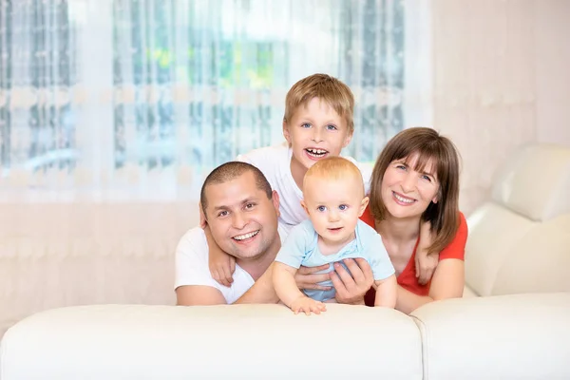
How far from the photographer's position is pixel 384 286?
1985 mm

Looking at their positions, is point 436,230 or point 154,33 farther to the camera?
point 154,33

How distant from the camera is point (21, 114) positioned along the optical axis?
168 inches

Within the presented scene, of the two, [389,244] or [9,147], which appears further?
[9,147]

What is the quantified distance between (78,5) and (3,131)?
822mm

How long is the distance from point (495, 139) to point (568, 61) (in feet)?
1.93

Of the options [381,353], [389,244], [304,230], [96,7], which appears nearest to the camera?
[381,353]

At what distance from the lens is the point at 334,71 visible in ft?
14.0

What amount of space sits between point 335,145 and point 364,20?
2013 mm

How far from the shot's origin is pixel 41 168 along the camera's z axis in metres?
4.28

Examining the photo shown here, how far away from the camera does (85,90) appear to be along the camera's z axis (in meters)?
4.23

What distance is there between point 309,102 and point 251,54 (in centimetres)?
185

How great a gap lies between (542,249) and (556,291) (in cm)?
35

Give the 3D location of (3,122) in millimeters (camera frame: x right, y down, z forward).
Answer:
(-1577, -380, 4281)

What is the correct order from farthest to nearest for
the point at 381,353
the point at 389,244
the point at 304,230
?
the point at 389,244
the point at 304,230
the point at 381,353

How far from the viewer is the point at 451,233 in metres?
2.28

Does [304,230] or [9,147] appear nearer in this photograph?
[304,230]

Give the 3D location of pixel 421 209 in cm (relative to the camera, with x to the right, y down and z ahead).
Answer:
(41, 6, 228)

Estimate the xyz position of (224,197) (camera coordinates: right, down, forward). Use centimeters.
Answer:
(-17, 2, 220)

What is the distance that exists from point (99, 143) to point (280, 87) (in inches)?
41.6

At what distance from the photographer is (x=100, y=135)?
4250 millimetres

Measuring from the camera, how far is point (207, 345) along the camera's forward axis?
4.97 ft

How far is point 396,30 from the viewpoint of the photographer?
4.30 meters
